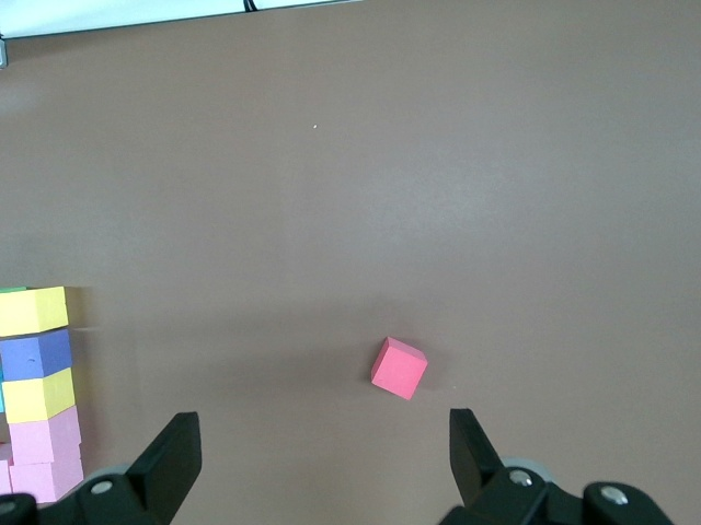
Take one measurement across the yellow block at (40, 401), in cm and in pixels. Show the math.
Actual size ≈ 6.1 cm
Endpoints: (35, 378), (44, 419)
Size in pixels = √((44 - 35)² + (419 - 378)²) = 42 px
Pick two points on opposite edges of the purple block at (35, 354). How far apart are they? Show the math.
Actual size ≈ 6.2 cm
Endpoints: (32, 335), (40, 377)
Size in pixels = √((40 - 32)² + (377 - 335)²) = 43 px
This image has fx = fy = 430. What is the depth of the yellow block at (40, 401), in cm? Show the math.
Distance = focal length · actual size / size in pixels = 430 · 6.1 / 42 = 62.5 cm
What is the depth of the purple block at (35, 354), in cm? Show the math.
Distance = focal length · actual size / size in pixels = 430 · 6.2 / 43 = 62.0 cm
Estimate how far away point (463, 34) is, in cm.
61.6
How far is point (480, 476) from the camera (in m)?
0.115
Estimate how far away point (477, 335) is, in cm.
63.8
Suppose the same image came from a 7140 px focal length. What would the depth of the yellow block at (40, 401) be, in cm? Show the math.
Distance = focal length · actual size / size in pixels = 7140 · 6.1 / 42 = 1037.0 cm
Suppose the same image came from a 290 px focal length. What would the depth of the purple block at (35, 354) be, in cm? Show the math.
Distance = focal length · actual size / size in pixels = 290 · 6.2 / 43 = 41.8 cm
